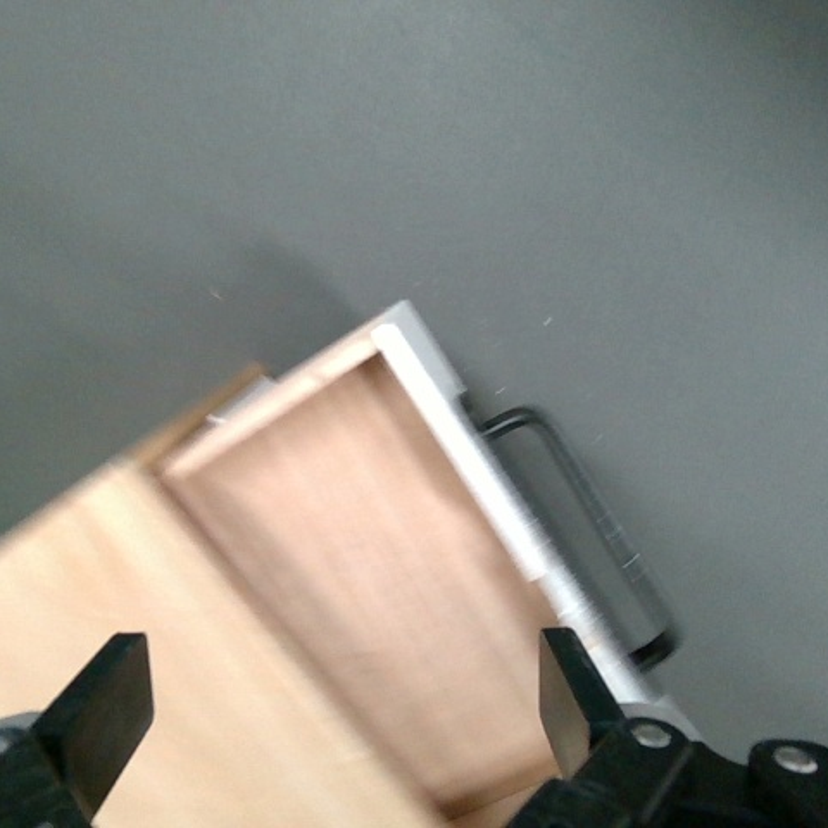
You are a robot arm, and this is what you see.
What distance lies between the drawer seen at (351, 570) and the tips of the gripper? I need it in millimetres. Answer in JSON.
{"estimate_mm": 239}

